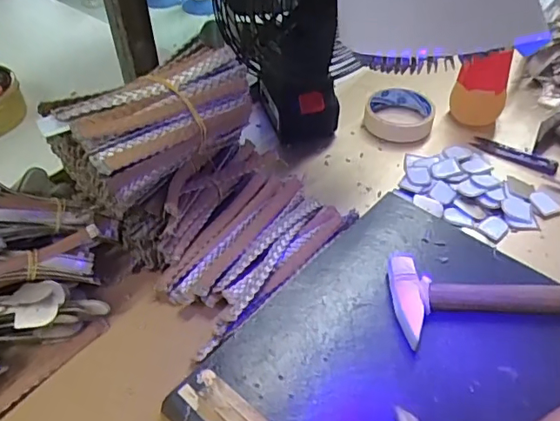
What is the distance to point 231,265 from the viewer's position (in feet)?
1.623

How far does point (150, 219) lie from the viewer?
50.6 centimetres

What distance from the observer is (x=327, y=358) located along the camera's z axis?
427 millimetres

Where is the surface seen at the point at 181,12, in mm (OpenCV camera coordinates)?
(-159, -319, 865)

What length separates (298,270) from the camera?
505 mm

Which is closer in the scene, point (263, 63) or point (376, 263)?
point (376, 263)

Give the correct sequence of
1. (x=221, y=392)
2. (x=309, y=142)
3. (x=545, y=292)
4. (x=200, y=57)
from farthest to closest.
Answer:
(x=309, y=142) > (x=200, y=57) > (x=545, y=292) > (x=221, y=392)

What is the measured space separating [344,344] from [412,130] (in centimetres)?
31.9

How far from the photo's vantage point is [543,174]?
0.606m

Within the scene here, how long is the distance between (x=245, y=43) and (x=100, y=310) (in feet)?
0.975

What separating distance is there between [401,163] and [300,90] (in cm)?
14.5

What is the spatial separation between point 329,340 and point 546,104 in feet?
1.583

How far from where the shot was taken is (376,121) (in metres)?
0.650

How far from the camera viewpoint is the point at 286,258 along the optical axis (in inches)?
20.17

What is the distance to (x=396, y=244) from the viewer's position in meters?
0.508

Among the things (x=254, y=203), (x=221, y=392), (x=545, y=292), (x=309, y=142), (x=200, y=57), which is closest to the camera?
(x=221, y=392)

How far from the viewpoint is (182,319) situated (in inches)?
18.56

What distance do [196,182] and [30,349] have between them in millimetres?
216

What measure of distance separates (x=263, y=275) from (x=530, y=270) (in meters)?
0.242

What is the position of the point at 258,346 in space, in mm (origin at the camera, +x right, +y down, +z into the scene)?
(-17, 110, 432)

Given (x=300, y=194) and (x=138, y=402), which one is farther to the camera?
(x=300, y=194)

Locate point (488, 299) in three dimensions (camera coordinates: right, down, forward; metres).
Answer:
(0.175, 0.075, 0.449)

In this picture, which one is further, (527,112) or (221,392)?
(527,112)
